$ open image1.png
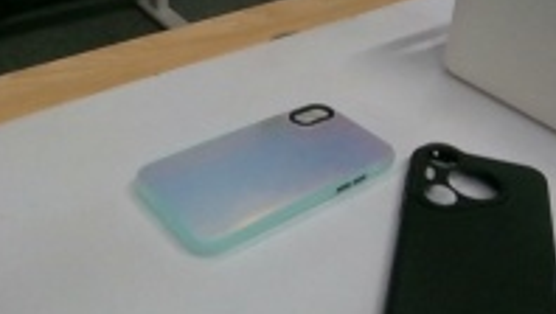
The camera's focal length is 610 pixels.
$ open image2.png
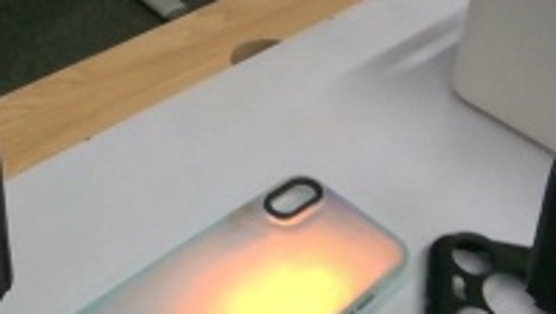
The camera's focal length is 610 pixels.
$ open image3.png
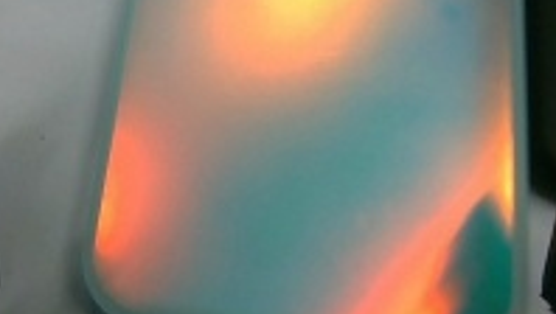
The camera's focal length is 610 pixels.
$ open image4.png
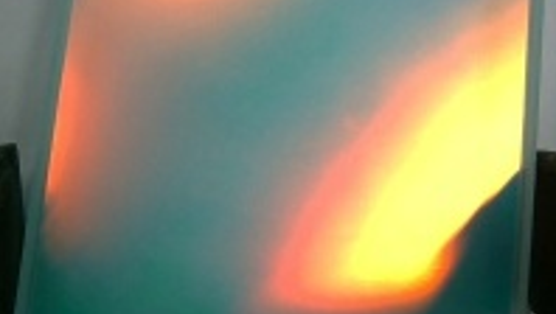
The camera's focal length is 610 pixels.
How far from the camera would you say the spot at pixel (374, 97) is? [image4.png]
3.6 inches
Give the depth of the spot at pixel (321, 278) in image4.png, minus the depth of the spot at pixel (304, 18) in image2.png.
-15.5 inches
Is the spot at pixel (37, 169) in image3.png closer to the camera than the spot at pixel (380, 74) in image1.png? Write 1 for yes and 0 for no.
1
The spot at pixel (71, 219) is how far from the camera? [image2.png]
11.7 inches
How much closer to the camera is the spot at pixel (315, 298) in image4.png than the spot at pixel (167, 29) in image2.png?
14.8 inches
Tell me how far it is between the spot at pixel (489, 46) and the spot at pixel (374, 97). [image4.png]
0.7 inches
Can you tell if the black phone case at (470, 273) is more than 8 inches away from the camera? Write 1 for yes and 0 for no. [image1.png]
1
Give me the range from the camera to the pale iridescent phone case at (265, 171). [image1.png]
13.7 inches
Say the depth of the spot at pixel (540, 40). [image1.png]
16.0 inches
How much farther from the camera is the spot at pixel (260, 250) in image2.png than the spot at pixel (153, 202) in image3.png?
6.8 inches
